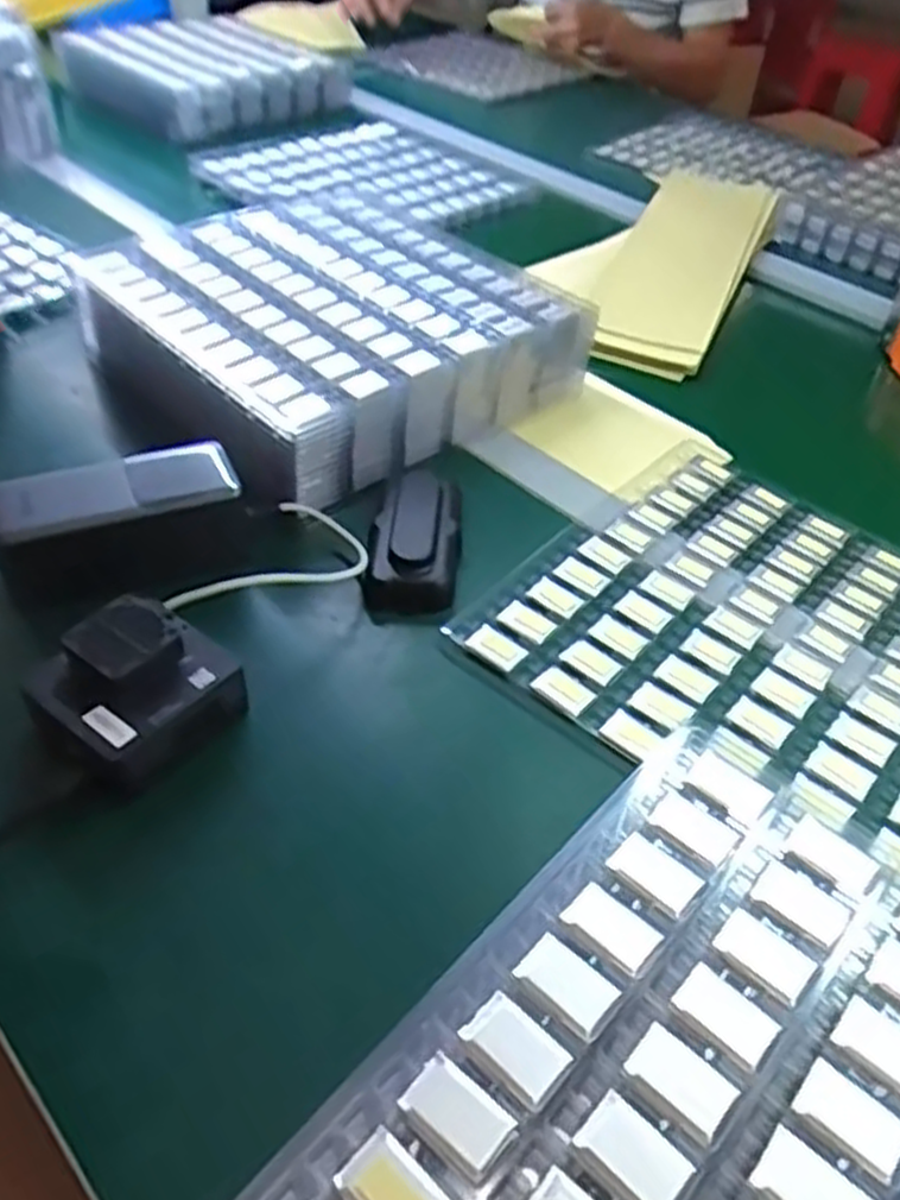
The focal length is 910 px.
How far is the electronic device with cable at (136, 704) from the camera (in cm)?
42.3
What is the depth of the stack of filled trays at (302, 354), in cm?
65.7
